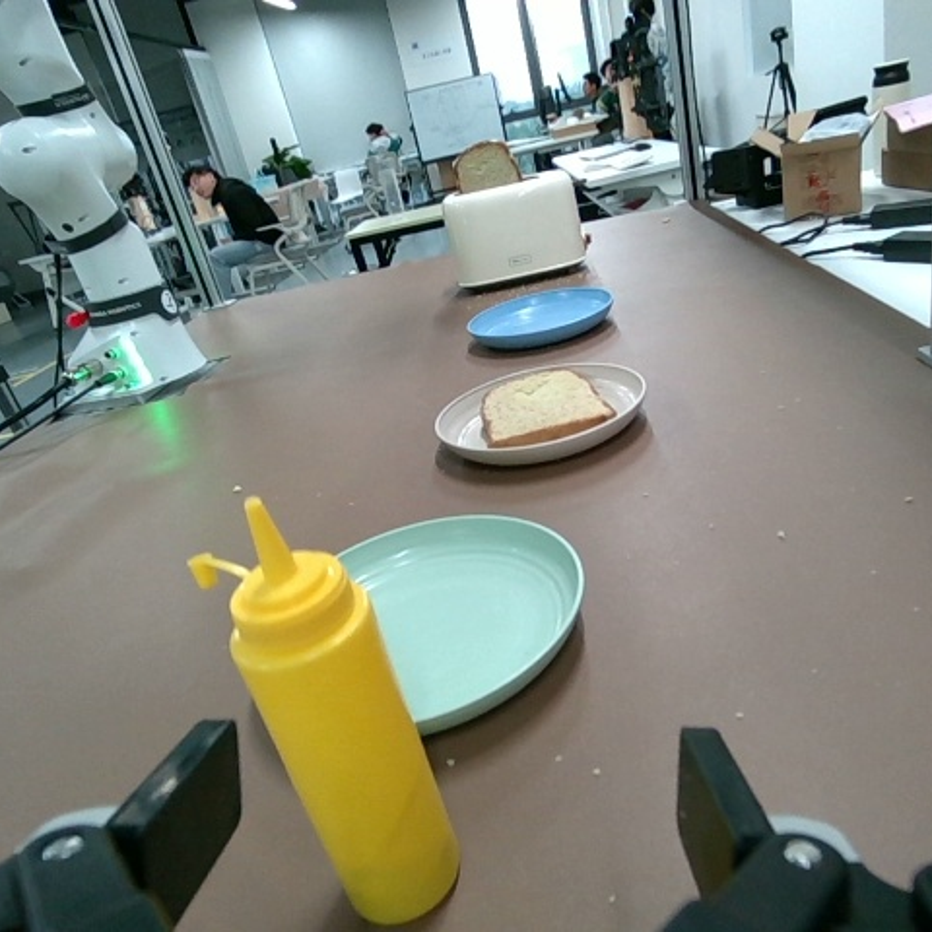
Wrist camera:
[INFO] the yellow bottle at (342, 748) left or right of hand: left
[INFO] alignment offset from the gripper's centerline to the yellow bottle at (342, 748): left 4.6 centimetres, down 4.2 centimetres
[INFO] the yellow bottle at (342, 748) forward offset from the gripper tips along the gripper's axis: 8.1 centimetres
